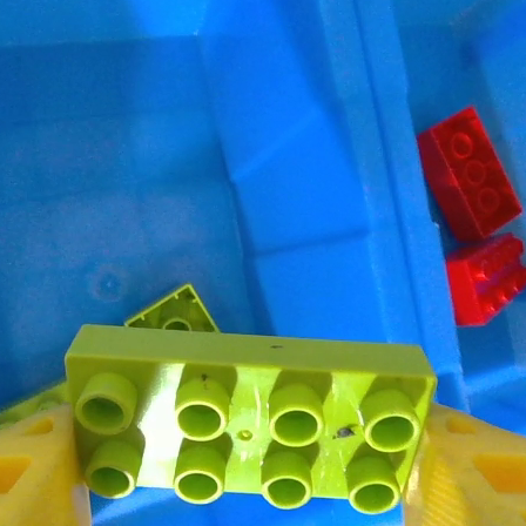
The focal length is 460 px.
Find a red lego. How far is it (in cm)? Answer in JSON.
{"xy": [465, 174], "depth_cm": 23.8}
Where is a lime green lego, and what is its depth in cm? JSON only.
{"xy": [204, 415], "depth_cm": 8.0}
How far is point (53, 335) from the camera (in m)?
0.198
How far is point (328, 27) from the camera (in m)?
0.119
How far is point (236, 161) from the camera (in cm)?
20.4
